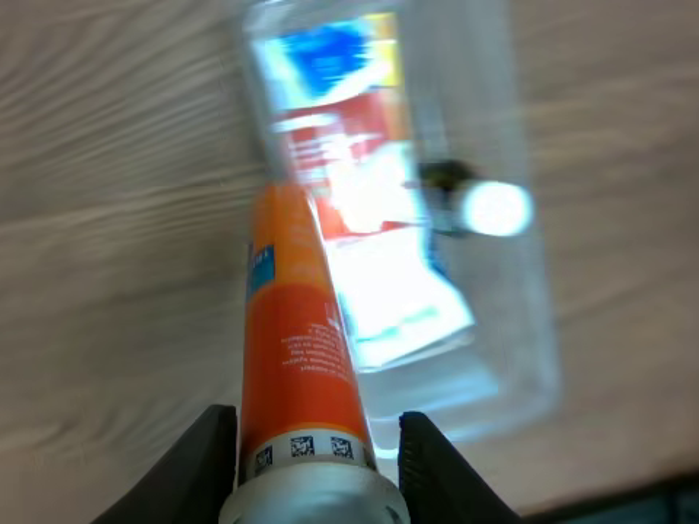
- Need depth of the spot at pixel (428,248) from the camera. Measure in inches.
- 13.2 inches
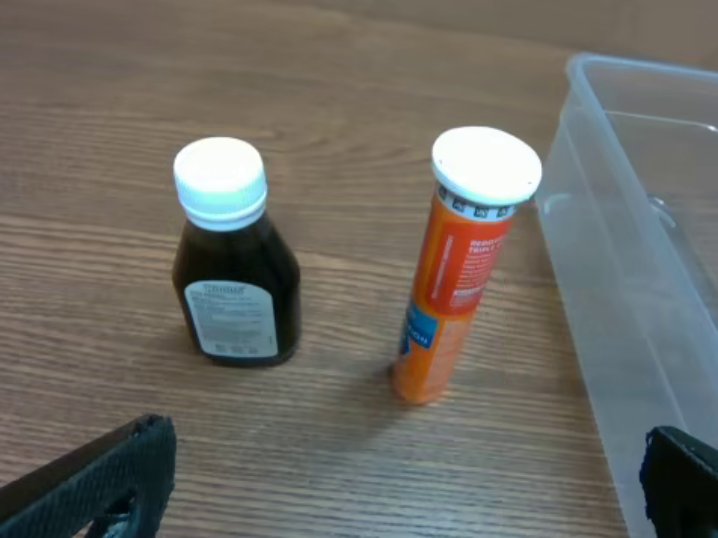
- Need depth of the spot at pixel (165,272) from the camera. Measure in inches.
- 11.1 inches
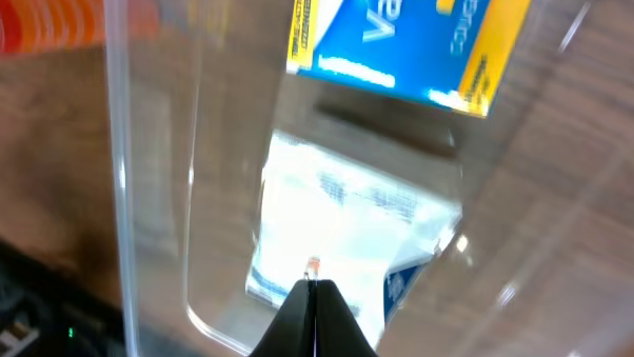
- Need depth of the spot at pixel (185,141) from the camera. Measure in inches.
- 8.5 inches
